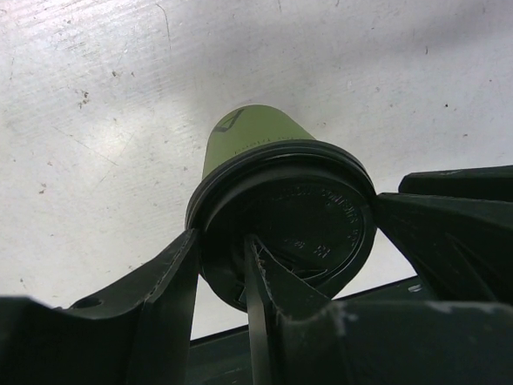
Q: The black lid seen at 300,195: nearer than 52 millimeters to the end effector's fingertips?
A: Yes
